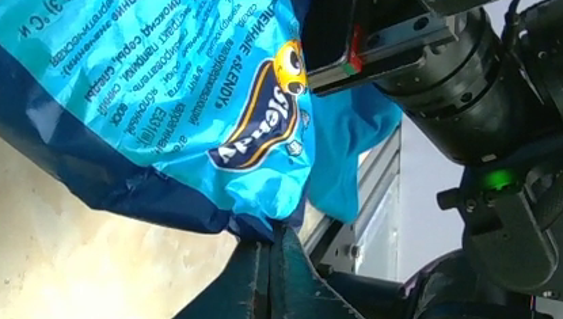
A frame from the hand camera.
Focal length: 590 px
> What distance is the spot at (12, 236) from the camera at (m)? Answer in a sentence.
The estimated depth of the spot at (12, 236) from the camera is 0.169 m.
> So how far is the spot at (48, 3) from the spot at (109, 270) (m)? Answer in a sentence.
A string stretched from the spot at (48, 3) to the spot at (109, 270) would measure 0.132 m.
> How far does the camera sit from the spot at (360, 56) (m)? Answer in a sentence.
The spot at (360, 56) is at a depth of 0.223 m.
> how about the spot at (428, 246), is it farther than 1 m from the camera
no
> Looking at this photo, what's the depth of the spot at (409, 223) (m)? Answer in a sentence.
In camera coordinates, the spot at (409, 223) has a depth of 0.713 m.
